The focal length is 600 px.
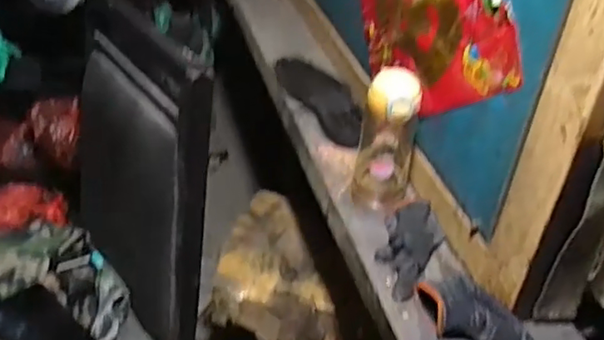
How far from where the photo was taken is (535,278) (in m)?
0.64

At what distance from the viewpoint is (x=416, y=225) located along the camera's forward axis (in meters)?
0.75

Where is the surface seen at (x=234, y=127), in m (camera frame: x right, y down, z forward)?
(-0.228, -0.141, 2.020)

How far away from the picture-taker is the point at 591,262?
25.10 inches

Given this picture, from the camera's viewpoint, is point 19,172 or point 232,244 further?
point 19,172

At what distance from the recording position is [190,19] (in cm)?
193.9

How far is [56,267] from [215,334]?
507mm

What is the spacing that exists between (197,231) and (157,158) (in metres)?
0.11

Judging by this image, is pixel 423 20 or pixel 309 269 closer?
pixel 423 20

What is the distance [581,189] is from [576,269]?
0.404 feet

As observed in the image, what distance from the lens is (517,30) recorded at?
59.6 cm

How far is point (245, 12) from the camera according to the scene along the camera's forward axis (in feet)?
4.30

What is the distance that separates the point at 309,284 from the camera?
106.7 centimetres

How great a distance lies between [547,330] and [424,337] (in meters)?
0.15

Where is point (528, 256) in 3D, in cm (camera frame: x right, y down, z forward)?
(23.6, 9.0, 62.5)

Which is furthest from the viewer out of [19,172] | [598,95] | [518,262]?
[19,172]

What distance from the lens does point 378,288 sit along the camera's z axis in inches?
29.20

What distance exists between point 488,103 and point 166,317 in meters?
0.58

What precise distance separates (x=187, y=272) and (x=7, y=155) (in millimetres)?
740

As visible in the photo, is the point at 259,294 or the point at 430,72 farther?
the point at 259,294

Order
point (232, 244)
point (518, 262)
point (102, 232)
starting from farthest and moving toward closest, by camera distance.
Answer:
1. point (232, 244)
2. point (102, 232)
3. point (518, 262)

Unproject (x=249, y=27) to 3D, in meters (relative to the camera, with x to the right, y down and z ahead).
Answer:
(-0.112, -0.301, 1.267)

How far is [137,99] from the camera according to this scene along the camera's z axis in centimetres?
84.4
